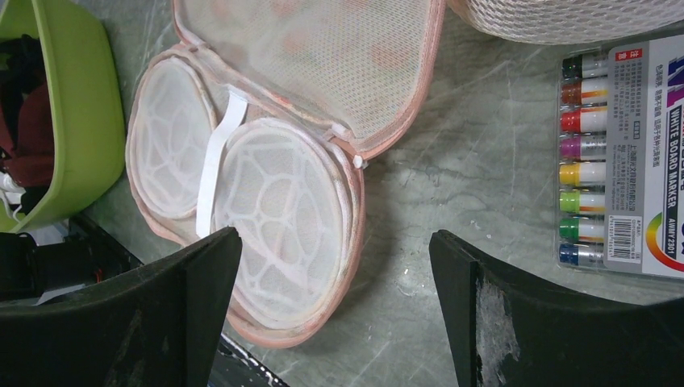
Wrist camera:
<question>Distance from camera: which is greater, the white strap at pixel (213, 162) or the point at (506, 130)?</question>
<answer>That's the white strap at pixel (213, 162).</answer>
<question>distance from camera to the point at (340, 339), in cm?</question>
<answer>Around 25.2 cm.</answer>
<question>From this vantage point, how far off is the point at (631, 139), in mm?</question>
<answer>Depth: 141 mm.</answer>
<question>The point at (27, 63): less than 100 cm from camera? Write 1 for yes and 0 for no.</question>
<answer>1</answer>
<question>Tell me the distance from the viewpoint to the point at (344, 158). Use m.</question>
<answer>Its depth is about 0.217 m.</answer>
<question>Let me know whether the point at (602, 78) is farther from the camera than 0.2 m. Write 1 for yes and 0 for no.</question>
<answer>0</answer>
